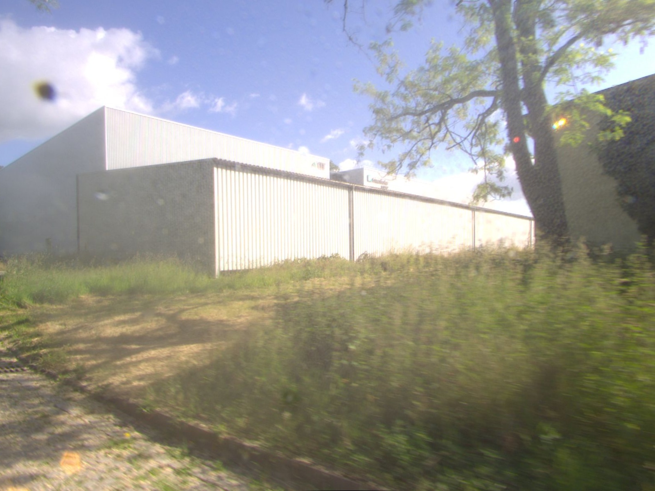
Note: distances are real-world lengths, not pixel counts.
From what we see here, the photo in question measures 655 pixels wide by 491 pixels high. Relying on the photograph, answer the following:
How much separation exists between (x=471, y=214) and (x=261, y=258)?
2059 centimetres

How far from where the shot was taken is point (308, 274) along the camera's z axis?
1470 centimetres

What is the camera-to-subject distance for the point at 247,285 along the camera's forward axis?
12787mm

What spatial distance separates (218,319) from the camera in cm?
770

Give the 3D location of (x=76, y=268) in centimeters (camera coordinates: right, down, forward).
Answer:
(-777, 68, 1293)

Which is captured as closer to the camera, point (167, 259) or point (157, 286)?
point (157, 286)

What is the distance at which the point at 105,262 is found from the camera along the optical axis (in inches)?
583

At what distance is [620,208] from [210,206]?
12.6 m

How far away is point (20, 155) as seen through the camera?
60.3 meters

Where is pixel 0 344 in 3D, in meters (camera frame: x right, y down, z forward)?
(-5.45, 1.60, 7.00)

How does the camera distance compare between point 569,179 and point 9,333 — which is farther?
point 569,179

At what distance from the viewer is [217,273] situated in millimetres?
13927

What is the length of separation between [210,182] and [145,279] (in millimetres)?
4397

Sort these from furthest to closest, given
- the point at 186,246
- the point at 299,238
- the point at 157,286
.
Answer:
the point at 299,238, the point at 186,246, the point at 157,286

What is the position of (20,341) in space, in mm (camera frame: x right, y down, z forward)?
(-5041, 1532, 6888)

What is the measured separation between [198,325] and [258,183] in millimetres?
9489

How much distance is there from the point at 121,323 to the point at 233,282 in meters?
5.14

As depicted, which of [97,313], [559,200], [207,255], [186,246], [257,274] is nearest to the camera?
[559,200]

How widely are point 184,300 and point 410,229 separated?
16918mm

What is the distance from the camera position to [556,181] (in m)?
7.77

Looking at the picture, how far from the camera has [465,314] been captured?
385 cm

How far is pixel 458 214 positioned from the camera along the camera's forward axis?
2918cm

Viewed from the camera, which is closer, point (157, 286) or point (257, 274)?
point (157, 286)
